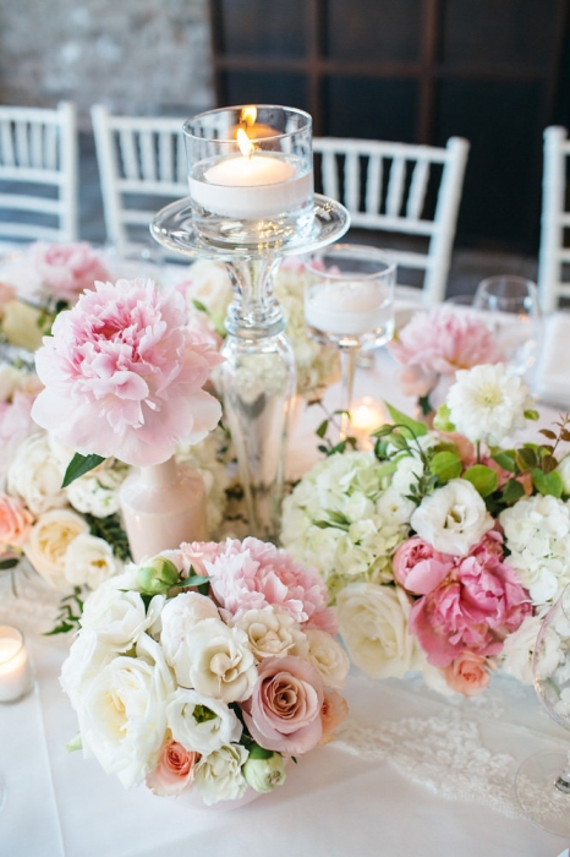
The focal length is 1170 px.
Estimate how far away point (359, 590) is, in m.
0.94
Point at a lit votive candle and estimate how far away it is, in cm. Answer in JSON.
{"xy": [366, 420], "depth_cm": 118.0}
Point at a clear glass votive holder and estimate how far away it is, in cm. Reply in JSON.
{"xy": [251, 174], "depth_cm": 91.8}
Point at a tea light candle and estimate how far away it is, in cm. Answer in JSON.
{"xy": [346, 307], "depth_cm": 105.1}
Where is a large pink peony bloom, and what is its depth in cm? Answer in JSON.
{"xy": [125, 375], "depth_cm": 82.4}
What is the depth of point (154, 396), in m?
0.85
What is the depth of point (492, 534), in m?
0.93
